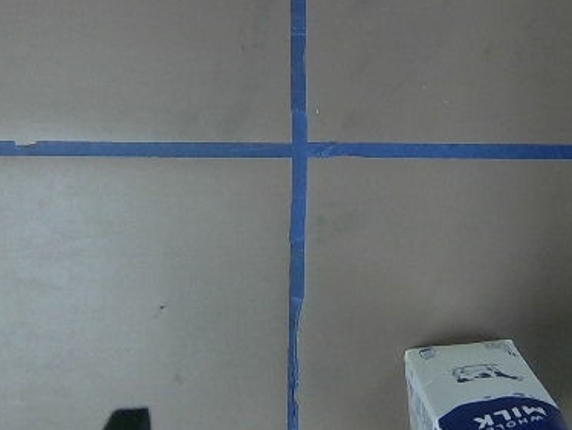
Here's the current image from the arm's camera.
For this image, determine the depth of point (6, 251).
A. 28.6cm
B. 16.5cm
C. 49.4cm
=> C
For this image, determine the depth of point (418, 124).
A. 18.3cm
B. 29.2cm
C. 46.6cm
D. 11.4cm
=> C
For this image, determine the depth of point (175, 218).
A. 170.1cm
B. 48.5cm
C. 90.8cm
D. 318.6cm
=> B
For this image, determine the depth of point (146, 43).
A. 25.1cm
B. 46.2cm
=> B
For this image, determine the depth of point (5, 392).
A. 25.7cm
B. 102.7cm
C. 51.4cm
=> C
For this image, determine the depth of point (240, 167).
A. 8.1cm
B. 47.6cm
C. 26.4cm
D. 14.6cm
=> B
